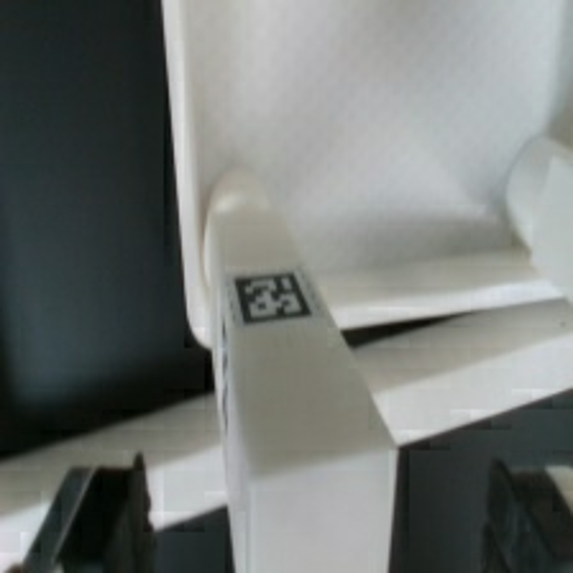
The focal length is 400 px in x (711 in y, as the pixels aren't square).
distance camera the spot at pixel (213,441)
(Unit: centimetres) 21 centimetres
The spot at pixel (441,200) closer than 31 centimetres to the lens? yes
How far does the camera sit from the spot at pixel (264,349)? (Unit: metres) 0.10 metres
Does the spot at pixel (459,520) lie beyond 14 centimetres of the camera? yes
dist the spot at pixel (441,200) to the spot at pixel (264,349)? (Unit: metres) 0.15 metres
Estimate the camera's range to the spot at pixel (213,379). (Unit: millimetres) 232 millimetres
